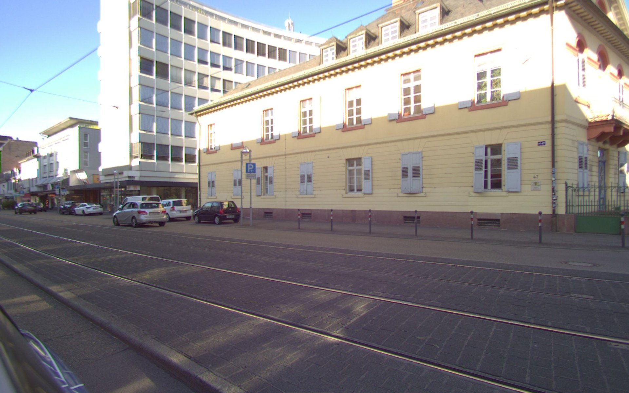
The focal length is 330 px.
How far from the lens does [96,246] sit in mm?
10664

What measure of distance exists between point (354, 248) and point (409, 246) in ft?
6.19

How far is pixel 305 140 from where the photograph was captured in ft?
69.1

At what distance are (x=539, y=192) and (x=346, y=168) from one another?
9.42m

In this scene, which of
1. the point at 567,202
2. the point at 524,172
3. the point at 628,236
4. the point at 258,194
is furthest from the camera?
the point at 258,194

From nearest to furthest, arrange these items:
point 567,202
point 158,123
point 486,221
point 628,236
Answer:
point 628,236
point 567,202
point 486,221
point 158,123

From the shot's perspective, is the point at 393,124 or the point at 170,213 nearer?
the point at 393,124

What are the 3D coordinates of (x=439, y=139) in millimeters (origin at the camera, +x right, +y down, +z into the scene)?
(6243, -2622, 15659)

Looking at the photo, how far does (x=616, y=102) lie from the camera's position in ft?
43.7

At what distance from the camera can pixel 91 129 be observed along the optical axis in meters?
52.4

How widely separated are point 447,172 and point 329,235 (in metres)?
6.41

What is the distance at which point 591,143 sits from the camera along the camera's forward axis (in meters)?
14.2

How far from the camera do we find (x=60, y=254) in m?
8.92

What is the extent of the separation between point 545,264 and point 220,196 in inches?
918

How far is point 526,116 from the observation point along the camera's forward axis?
44.1 feet

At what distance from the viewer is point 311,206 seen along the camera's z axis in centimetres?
2070

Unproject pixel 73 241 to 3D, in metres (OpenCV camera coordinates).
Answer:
(-8.51, 1.62, 11.80)

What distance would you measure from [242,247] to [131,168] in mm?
34324

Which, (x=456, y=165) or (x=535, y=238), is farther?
(x=456, y=165)

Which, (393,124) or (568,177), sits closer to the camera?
(568,177)

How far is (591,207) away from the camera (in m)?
14.1

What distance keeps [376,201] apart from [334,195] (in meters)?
2.77

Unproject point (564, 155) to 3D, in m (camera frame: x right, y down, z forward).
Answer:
(9.89, -1.52, 12.69)
